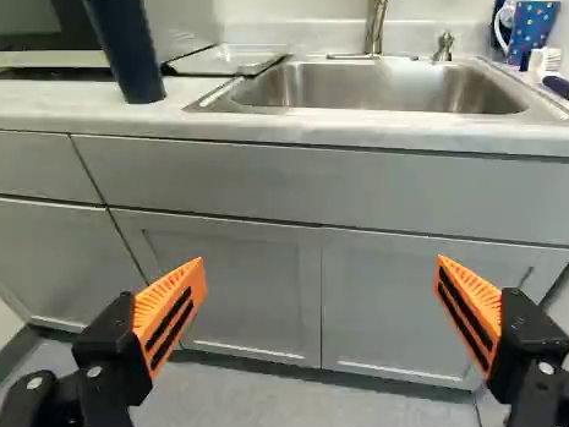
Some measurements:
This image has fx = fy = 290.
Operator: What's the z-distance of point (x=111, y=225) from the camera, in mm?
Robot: 620 mm
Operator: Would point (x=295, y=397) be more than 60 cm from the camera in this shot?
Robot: yes
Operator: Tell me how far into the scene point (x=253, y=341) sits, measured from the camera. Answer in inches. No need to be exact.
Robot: 32 in
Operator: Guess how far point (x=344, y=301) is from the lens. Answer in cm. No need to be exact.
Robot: 62 cm
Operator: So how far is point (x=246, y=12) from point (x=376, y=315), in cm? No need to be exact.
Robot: 91 cm
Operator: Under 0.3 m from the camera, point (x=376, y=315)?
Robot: no
